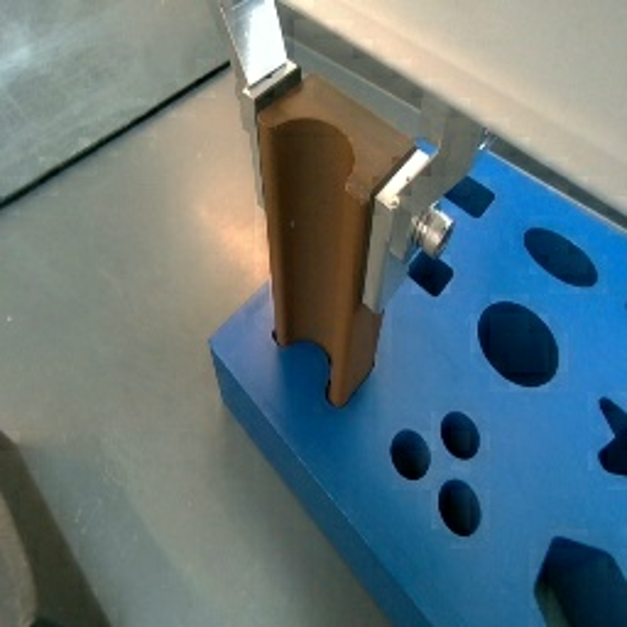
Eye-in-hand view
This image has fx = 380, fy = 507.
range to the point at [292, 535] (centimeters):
20.4
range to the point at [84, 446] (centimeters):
22.6
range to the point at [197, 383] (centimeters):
24.8
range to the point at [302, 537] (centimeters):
20.4
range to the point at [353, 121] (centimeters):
12.1
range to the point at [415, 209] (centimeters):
10.7
